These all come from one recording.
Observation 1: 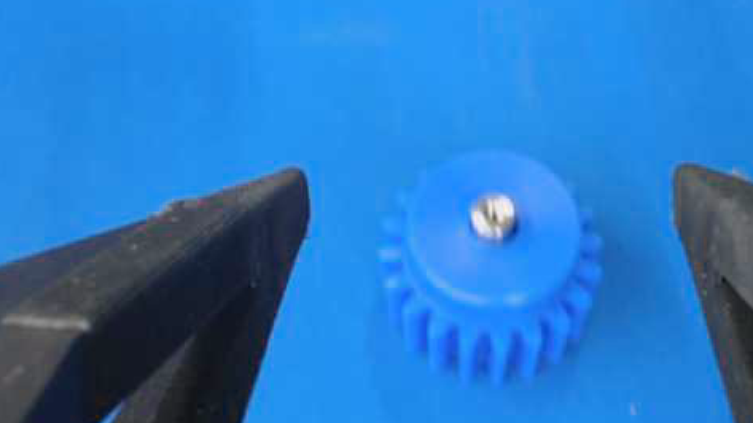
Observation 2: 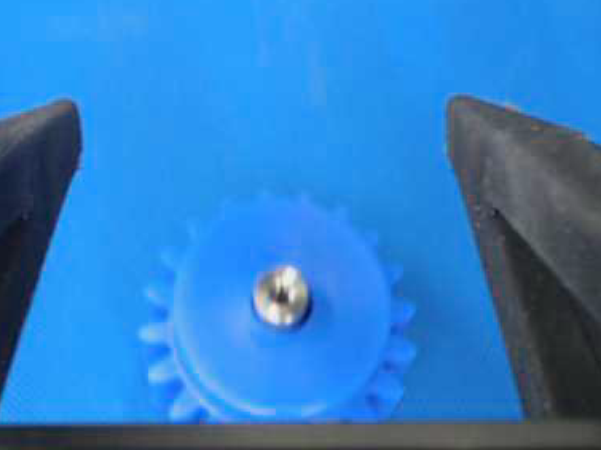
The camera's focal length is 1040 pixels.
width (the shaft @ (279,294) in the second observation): 0.012 meters
